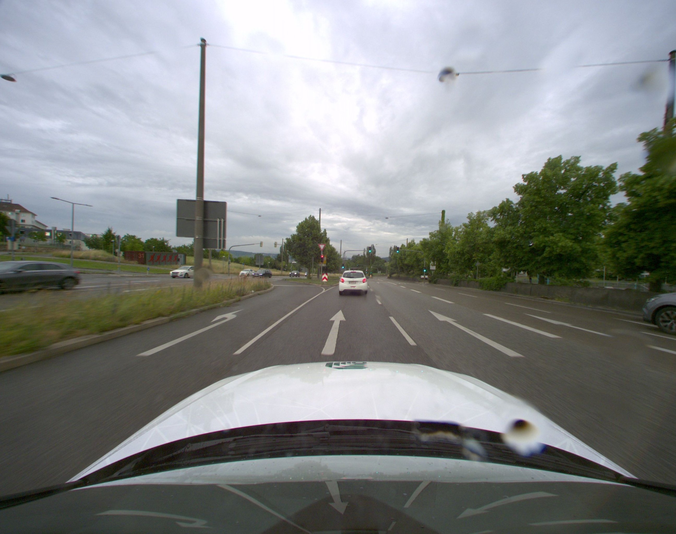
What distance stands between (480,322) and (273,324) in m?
5.83

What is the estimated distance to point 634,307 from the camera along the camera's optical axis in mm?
10437

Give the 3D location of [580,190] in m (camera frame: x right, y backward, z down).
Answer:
(14.74, -15.66, -4.56)

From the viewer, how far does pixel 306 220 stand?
38.5 metres

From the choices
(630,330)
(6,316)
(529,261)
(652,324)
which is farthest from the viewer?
(529,261)

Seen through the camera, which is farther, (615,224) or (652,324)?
(615,224)

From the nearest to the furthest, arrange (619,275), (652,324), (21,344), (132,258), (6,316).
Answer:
(21,344), (6,316), (652,324), (619,275), (132,258)

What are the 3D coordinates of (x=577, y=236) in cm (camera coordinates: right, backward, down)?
(1760, -1897, -214)

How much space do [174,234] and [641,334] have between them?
16828 millimetres

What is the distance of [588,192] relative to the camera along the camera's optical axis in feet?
53.7

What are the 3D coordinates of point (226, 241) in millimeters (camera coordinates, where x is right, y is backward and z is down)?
(-5778, -12547, -1156)

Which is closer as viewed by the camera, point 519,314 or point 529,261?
point 519,314

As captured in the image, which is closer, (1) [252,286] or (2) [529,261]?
(1) [252,286]

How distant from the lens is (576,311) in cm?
1042

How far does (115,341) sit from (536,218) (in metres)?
22.5

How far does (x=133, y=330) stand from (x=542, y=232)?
2159 centimetres

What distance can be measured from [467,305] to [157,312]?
11.1 meters

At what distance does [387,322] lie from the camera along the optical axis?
712cm

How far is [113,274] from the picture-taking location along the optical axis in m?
31.9

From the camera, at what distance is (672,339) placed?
234 inches

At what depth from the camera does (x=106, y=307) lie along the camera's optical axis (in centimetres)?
665

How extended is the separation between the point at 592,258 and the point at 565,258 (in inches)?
52.4

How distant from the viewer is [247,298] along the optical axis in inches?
511
